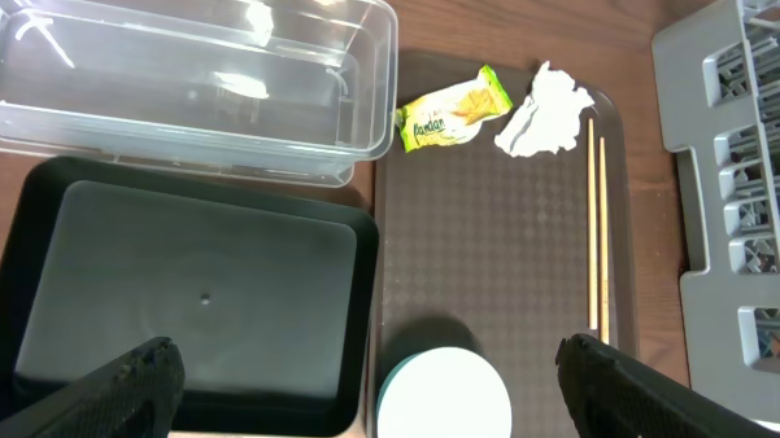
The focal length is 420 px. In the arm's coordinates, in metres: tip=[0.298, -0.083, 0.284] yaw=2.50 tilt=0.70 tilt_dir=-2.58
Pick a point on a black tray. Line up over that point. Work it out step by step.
Black tray: at (149, 254)
Going straight down, the gripper lands at: (270, 308)
Error right in the image ≈ -0.100 m
Error up in the image ≈ 0.044 m
Image right, in the arm's axes = (cos(yaw), sin(yaw)) = (cos(2.50), sin(2.50)) = (-0.801, 0.598)
Image up, in the arm's axes = (-sin(yaw), cos(yaw)) = (-0.598, -0.801)
Move = error right × image right + error up × image up = -0.100 × (-0.801, 0.598) + 0.044 × (-0.598, -0.801) = (0.054, -0.095) m
Goal = tip + move = (0.298, -0.083) + (0.054, -0.095) = (0.352, -0.178) m
Distance to move = √(0.054² + (-0.095)²) = 0.109 m
Lined up before the move (within 0.02 m)? 0.109 ≥ 0.02, so no
